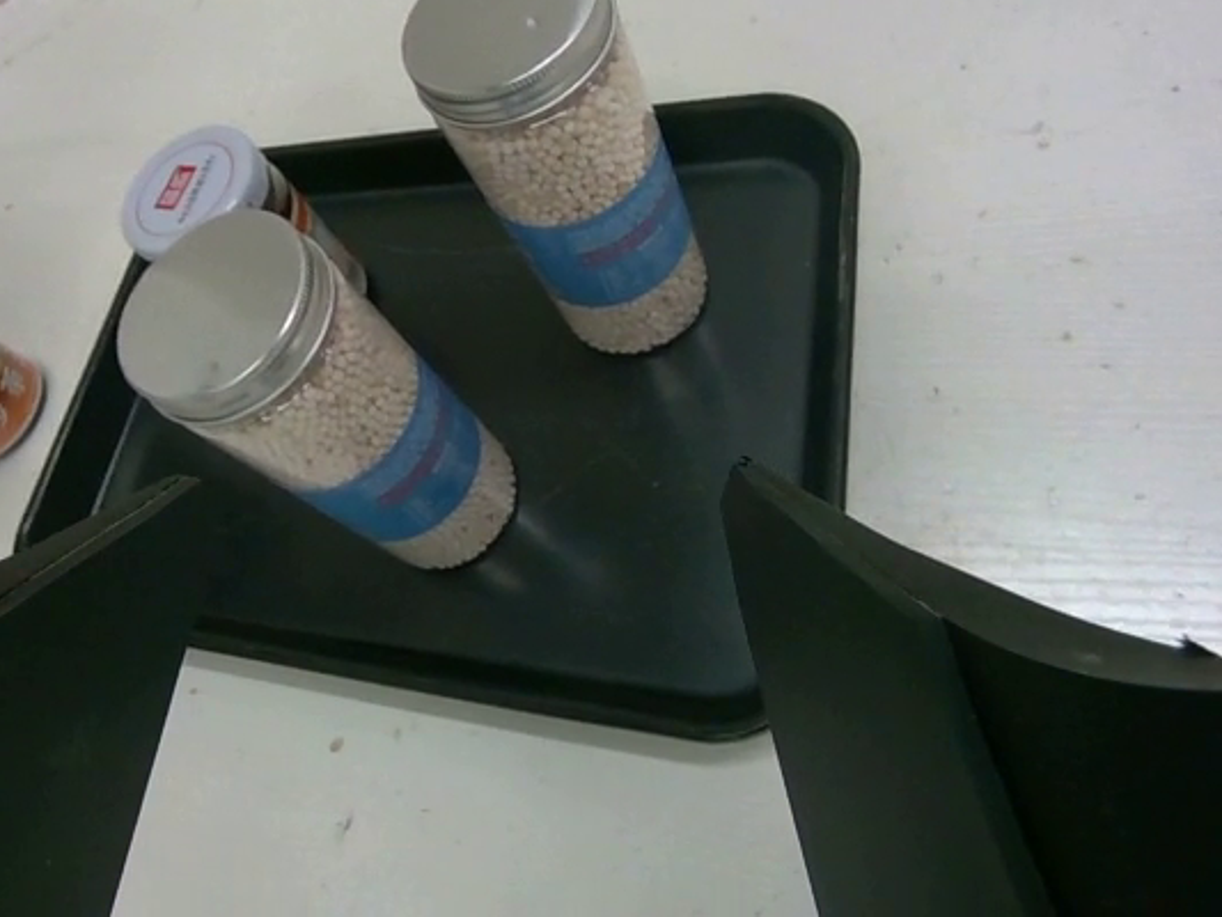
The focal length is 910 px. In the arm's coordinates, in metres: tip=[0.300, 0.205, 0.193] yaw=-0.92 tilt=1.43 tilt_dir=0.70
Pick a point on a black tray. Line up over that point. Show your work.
Black tray: at (599, 617)
Where the gripper would land: (689, 695)
Gap right in the picture ≈ -0.027 m
Gap up in the picture ≈ 0.028 m
Picture right, in the arm's axes = (cos(yaw), sin(yaw)) = (cos(-0.92), sin(-0.92)) = (0.606, -0.796)
Picture up, in the arm's axes = (-sin(yaw), cos(yaw)) = (0.796, 0.606)
Move = gap right × picture right + gap up × picture up = -0.027 × (0.606, -0.796) + 0.028 × (0.796, 0.606) = (0.006, 0.038) m
Goal = tip + move = (0.300, 0.205) + (0.006, 0.038) = (0.306, 0.243) m
Length of the move = √(0.006² + 0.038²) = 0.038 m
Lined up before moving (within 0.02 m)? 0.038 ≥ 0.02, so no
